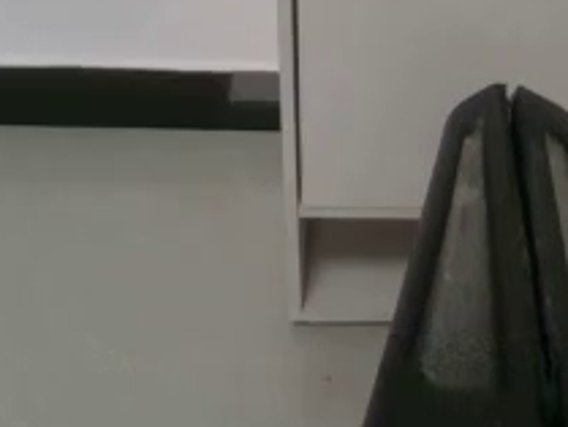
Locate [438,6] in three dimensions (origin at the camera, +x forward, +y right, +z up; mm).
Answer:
(466, 83, 111)

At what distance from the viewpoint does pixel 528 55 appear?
48.8cm

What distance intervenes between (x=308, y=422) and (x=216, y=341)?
0.316ft

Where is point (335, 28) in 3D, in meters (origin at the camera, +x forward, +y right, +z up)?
(0.476, 0.028, 0.099)

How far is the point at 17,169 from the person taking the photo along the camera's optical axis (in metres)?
0.807

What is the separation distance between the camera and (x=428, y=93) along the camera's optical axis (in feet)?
1.661

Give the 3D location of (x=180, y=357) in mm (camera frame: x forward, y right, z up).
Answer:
(671, -70, -102)

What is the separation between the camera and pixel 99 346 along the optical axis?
68.3 cm

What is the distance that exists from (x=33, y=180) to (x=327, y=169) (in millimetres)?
339

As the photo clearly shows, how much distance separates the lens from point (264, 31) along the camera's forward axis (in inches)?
30.19

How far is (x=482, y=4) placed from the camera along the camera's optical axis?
46.4cm

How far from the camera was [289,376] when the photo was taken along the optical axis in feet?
2.149

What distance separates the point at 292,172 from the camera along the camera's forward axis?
550mm

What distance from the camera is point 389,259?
0.699m

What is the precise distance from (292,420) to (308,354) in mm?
53
